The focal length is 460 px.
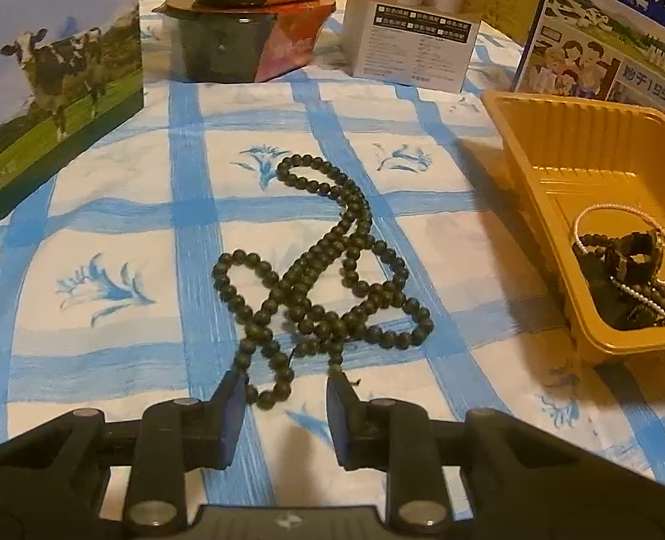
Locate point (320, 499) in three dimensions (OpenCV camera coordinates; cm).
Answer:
(-0.3, 9.4, 17.2)

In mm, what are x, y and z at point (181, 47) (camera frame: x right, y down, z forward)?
(-147, -224, 403)

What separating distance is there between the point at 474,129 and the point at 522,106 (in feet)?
0.249

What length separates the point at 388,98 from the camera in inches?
17.92

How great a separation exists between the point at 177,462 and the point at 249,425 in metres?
0.123

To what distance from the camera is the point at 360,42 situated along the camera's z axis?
461 millimetres

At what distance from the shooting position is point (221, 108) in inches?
15.07

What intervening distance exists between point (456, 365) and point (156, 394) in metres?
0.151

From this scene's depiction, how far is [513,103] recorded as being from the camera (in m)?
0.372

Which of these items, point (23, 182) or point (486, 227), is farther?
point (486, 227)

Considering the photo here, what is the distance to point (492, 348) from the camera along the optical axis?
246 millimetres

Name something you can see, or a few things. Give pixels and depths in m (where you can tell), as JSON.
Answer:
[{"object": "long dark bead necklace", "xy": [305, 273]}, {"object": "pearl strand", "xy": [611, 206]}, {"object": "small white box", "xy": [417, 26], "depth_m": 0.447}, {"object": "yellow plastic tray", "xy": [535, 150], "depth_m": 0.394}]

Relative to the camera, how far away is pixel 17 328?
0.196 metres

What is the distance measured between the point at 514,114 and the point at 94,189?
0.352 metres

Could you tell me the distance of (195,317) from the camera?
226mm

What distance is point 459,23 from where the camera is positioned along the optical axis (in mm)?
446

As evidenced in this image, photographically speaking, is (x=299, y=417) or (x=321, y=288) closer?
(x=299, y=417)

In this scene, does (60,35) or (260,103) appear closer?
(60,35)
